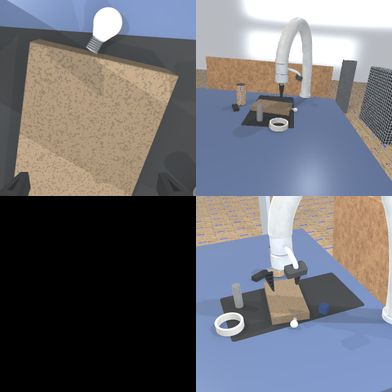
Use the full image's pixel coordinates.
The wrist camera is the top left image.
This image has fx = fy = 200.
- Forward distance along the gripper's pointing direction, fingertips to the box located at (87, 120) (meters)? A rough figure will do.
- 0.07 meters
